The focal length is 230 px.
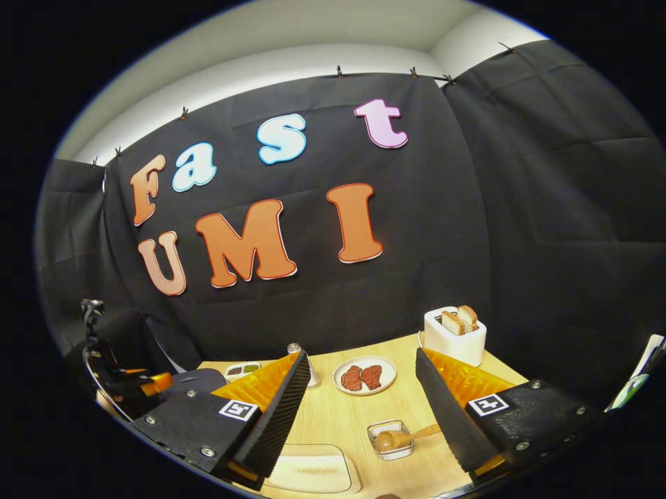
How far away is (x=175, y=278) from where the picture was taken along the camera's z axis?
797mm

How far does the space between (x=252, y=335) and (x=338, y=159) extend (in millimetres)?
860

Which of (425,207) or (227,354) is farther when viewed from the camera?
(227,354)

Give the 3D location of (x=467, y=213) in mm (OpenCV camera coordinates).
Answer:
(543, -170, 769)

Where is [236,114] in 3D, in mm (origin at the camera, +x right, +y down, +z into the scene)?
(-427, -638, 702)

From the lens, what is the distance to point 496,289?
0.75 m

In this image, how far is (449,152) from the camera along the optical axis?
0.73 metres

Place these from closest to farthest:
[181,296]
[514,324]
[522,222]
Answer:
[522,222] < [514,324] < [181,296]

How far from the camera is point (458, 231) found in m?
0.78

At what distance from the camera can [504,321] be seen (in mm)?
700

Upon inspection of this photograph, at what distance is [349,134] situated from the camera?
725mm

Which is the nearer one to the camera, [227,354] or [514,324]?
[514,324]

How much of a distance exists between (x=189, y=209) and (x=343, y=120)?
0.72m

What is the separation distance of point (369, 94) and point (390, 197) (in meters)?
0.53

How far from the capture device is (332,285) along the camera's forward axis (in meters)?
0.80

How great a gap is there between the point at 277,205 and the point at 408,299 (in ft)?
2.08

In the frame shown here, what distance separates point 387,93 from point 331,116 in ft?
0.96

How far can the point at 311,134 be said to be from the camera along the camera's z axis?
0.72 metres

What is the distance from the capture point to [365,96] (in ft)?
2.30

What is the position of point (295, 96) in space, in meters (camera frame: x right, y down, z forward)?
(-0.179, -0.713, 0.698)

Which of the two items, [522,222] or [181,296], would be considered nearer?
[522,222]

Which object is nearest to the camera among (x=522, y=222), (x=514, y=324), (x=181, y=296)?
(x=522, y=222)

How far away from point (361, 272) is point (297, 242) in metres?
0.26
